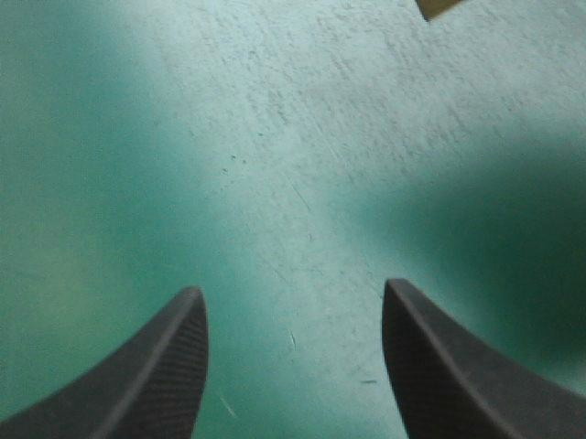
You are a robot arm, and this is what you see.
Less than 9.7 centimetres from the camera: is that where point 524,382 is? (yes/no) yes
Which has the larger depth value, point 157,419 or point 546,161? point 546,161
Pick the farther one: point 253,208 or point 338,34. point 338,34
